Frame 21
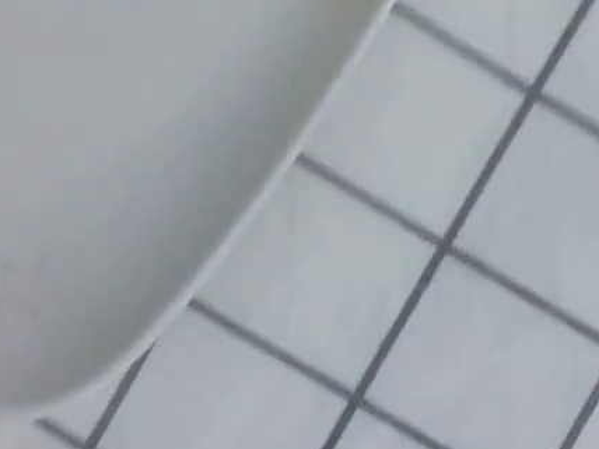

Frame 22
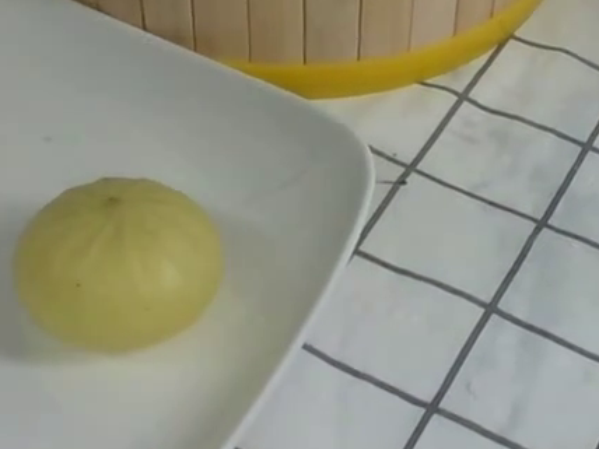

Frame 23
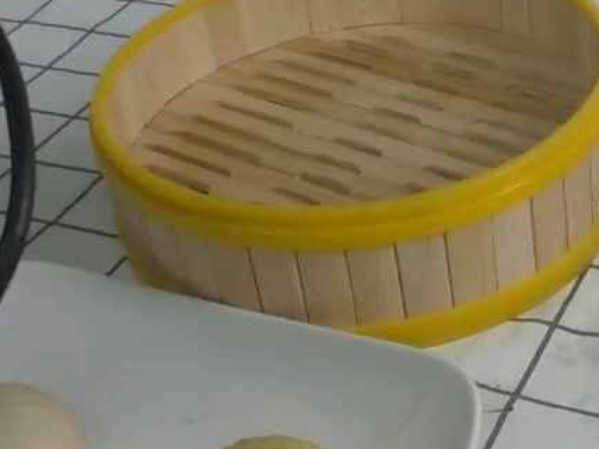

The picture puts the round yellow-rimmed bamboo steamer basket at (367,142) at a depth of 549 millimetres.
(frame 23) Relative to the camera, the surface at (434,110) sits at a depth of 567 millimetres.
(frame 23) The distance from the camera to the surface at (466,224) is 459 millimetres.
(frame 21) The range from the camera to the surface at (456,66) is 304 millimetres.
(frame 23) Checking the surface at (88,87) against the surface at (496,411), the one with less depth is the surface at (496,411).
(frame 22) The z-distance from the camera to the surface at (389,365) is 378 millimetres.
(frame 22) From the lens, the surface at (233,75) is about 423 millimetres away.
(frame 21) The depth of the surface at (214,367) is 307 millimetres.
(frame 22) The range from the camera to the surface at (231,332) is 375 millimetres.
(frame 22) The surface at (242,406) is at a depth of 348 millimetres.
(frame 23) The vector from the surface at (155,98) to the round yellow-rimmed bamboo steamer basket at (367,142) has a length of 98 millimetres.
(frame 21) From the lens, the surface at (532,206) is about 300 millimetres away.
